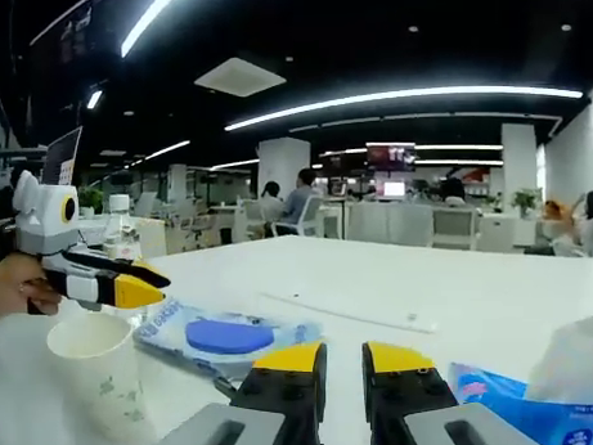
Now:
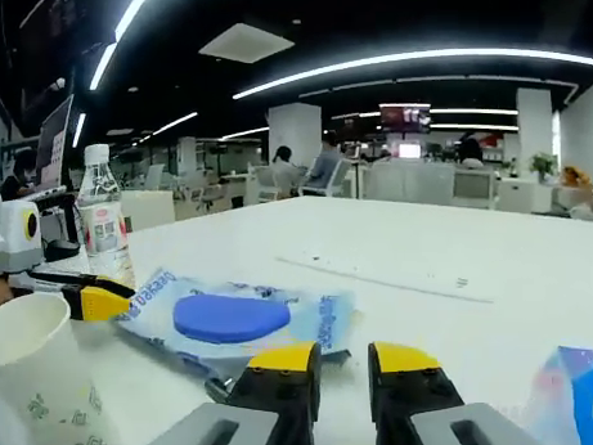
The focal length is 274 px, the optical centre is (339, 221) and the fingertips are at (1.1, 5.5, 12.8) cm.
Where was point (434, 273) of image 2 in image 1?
[397, 309]
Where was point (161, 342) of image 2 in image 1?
[180, 352]
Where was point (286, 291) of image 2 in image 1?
[271, 320]
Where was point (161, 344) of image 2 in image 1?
[180, 353]
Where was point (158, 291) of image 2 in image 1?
[171, 316]
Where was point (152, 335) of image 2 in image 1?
[172, 346]
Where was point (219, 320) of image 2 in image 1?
[221, 338]
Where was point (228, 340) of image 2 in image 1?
[229, 352]
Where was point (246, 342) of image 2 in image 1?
[244, 353]
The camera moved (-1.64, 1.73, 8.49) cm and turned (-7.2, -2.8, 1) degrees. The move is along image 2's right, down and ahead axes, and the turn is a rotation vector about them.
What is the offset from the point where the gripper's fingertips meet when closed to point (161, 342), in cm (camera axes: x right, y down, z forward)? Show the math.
Match in image 1: (180, 352)
Lens distortion: noticeable, but triangulation still works here
Corrected for the turn = (180, 352) rotated by (7.2, 2.8, -1) degrees = (206, 312)
Parallax in x = 206 − 161 = 45 px
Pixels from centre = 206 − 339 = -133 px
Depth = (focal length × move right − pixels from centre × move ahead) / parallax = (274 × (-1.64) − (-133) × 8.49) / 45 = (-449.36 − (-1129.17)) / 45 = 679.81 / 45 = 15.1 cm
Right of the camera ≈ -12.8 cm
Down from the camera ≈ 8.7 cm
Offset = (right, down, depth) − fingertips = (-12.8, 8.7, 15.1) − (1.1, 5.5, 12.8) = (-13.9, 3.2, 2.3) cm
Would closing now pinch that exact spot? no
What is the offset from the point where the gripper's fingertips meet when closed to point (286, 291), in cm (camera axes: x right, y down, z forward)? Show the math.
Match in image 1: (271, 320)
Lens distortion: small
Corrected for the turn = (271, 320) rotated by (7.2, 2.8, -1) degrees = (289, 283)
Parallax in y = 283 − 291 = -8 px, too small to triangulate
Depth by eye ≈ 27.1 cm
Right of the camera ≈ -5.5 cm
Down from the camera ≈ 7.1 cm
Offset = (right, down, depth) − fingertips = (-5.5, 7.1, 27.1) − (1.1, 5.5, 12.8) = (-6.6, 1.6, 14.3) cm
Would closing now pinch that exact spot? no
